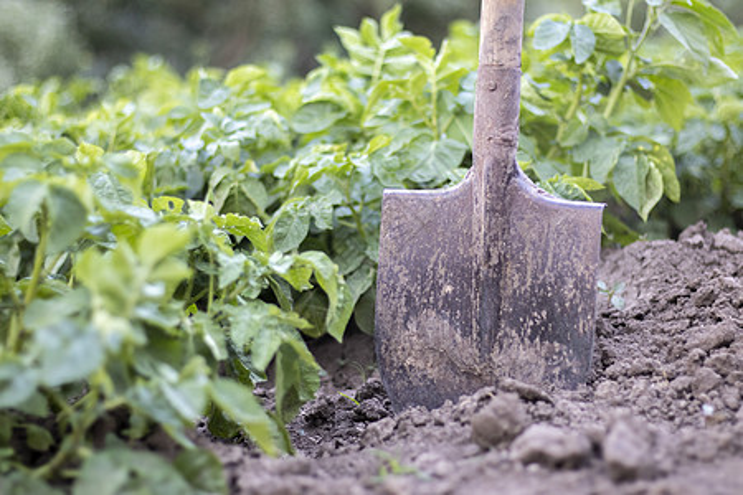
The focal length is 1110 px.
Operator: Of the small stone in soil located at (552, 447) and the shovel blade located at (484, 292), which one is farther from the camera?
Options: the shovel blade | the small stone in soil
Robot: the shovel blade
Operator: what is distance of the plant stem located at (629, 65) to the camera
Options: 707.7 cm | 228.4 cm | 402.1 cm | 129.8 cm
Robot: 129.8 cm
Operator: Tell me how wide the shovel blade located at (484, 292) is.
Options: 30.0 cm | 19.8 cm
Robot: 19.8 cm
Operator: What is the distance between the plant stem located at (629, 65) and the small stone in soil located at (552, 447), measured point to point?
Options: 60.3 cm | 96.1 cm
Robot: 60.3 cm
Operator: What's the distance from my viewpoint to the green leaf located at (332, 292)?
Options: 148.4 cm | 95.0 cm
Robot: 95.0 cm
